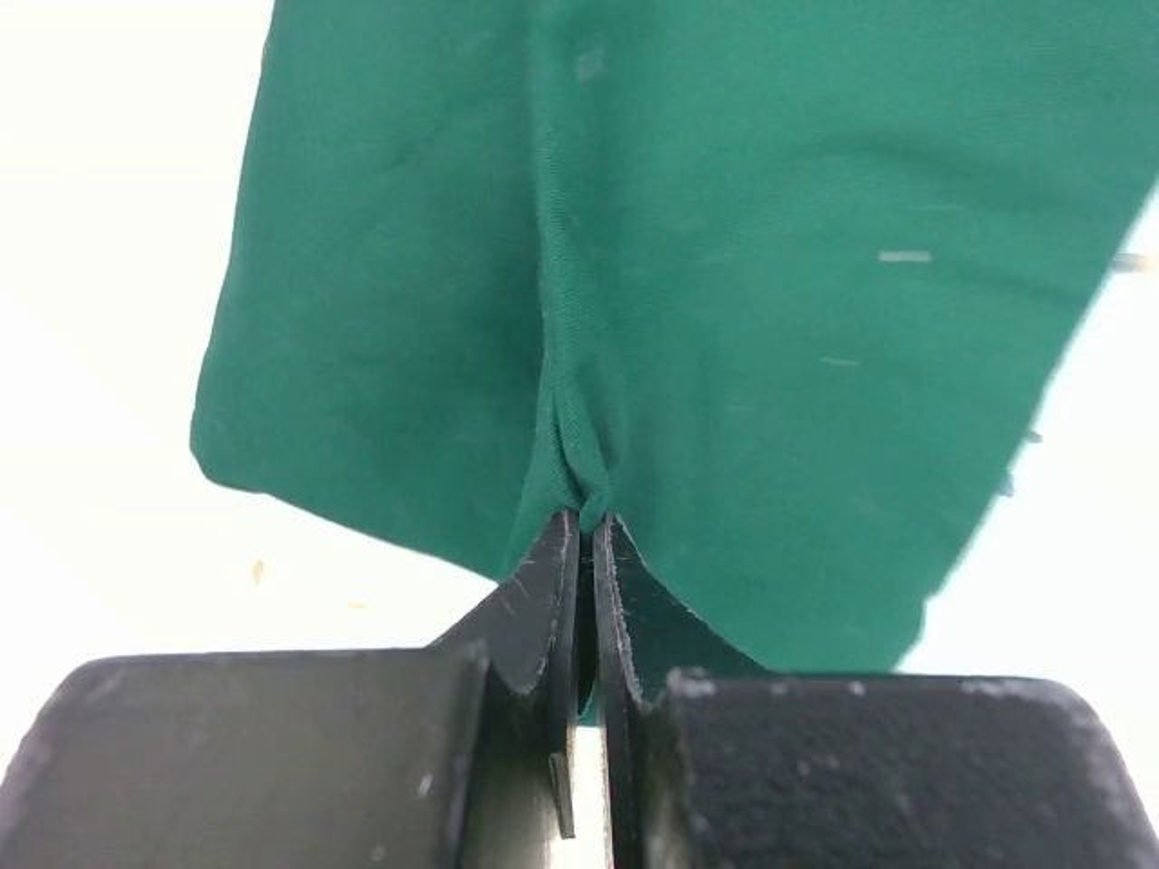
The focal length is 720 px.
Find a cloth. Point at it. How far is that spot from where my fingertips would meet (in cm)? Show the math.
Where the fingertips would meet: at (587, 531), depth ≈ 14.9 cm
Cloth: at (734, 276), depth ≈ 20.5 cm
Ahead = object depth - fingertip depth = 20.5 - 14.9 = 5.6 cm
Right of the fingertips ≈ 4.2 cm
Down from the fingertips ≈ -6.7 cm
Straight-line distance = √(ahead² + right² + down²) = √(5.6² + 4.2² + (-6.7)²) = 9.7 cm
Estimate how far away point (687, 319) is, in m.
0.207
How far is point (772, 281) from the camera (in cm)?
20.6
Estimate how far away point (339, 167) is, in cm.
19.7
